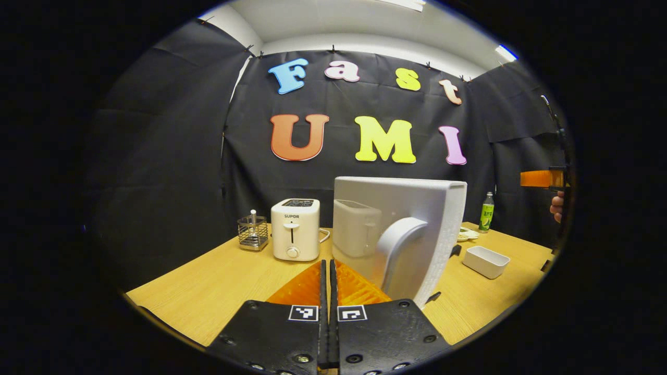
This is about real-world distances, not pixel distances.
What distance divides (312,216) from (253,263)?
20.2 cm

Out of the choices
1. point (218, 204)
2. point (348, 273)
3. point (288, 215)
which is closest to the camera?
point (348, 273)

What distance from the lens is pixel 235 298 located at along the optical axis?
7.51 inches

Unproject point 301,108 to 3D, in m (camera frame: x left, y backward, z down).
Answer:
(0.158, -0.773, -0.489)

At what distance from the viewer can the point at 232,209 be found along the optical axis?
726 mm

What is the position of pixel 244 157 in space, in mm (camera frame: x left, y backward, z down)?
(423, -722, -178)

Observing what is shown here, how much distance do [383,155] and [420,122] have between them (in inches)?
13.96

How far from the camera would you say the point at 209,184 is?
618 mm

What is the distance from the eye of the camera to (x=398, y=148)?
0.795 m

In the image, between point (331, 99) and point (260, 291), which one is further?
point (331, 99)

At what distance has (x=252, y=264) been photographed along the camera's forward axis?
0.333 m

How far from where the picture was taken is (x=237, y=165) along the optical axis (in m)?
0.723

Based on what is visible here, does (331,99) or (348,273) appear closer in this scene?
(348,273)

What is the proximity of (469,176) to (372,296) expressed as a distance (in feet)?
3.572

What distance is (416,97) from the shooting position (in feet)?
2.610

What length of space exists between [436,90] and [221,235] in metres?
1.645

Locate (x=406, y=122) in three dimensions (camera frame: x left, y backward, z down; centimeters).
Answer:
(-41.9, -79.7, -42.7)

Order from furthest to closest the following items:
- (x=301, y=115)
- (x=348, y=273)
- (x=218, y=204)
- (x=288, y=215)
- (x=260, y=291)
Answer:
(x=301, y=115) > (x=218, y=204) > (x=288, y=215) > (x=260, y=291) > (x=348, y=273)

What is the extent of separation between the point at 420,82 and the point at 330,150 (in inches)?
34.50

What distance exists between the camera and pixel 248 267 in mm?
315

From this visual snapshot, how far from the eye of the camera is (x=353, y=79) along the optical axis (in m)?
0.793

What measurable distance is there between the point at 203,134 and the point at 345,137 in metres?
0.695

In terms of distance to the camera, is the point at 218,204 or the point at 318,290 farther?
the point at 218,204
